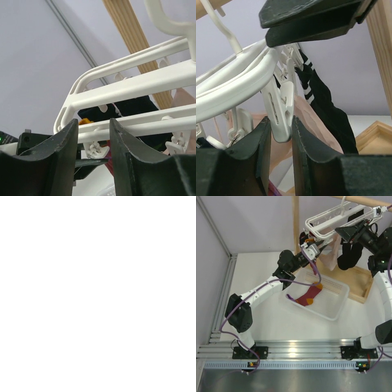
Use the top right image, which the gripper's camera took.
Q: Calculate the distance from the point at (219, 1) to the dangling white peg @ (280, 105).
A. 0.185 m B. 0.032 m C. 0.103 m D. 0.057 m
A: A. 0.185 m
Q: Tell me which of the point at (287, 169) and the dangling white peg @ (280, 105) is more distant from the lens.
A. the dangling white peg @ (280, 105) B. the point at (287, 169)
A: B. the point at (287, 169)
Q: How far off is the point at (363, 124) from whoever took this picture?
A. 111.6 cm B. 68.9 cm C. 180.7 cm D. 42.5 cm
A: B. 68.9 cm
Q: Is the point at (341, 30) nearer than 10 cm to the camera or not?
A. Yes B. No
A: B. No
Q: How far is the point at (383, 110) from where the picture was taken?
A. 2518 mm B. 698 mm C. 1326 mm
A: B. 698 mm
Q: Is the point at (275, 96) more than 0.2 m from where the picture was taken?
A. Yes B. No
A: B. No
